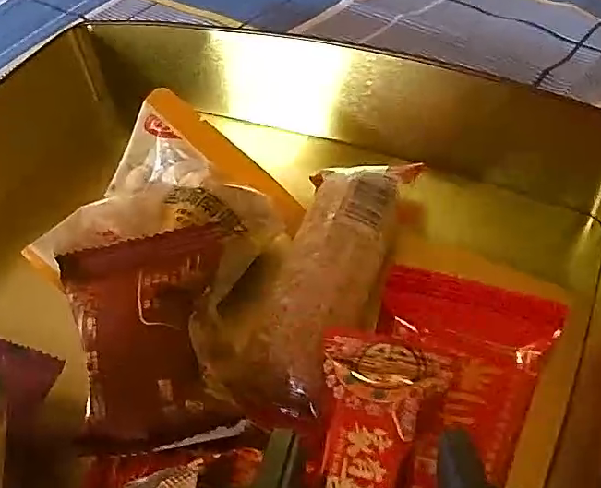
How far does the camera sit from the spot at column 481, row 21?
0.316 m
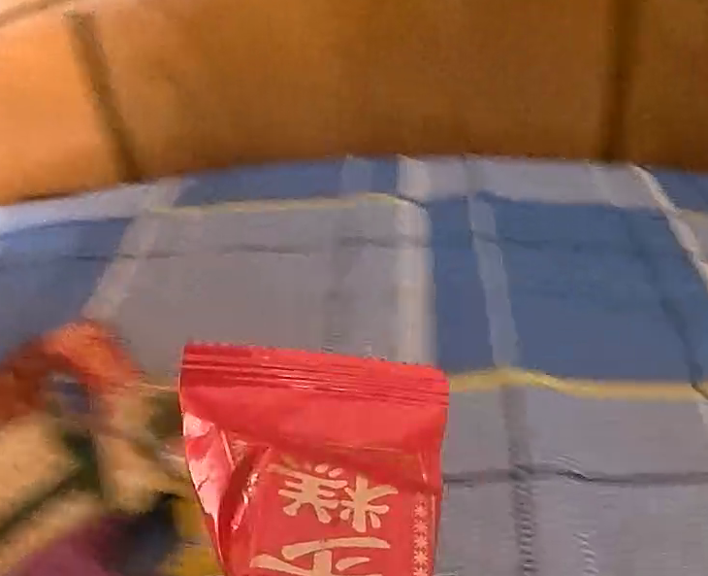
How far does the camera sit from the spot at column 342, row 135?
0.455 m
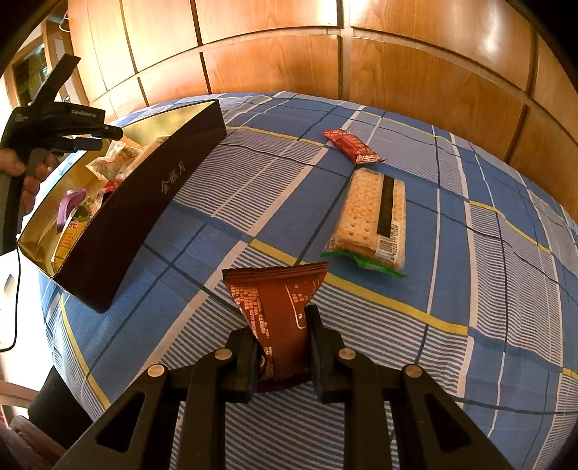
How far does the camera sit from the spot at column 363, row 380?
0.062 m
